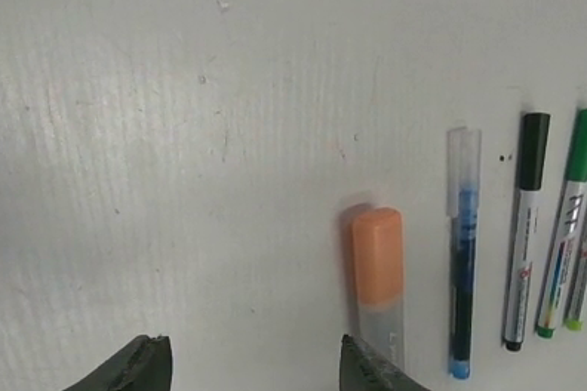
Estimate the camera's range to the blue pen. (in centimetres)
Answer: 28.1
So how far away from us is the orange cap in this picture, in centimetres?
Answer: 25.3
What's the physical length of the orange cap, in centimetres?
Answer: 4.4
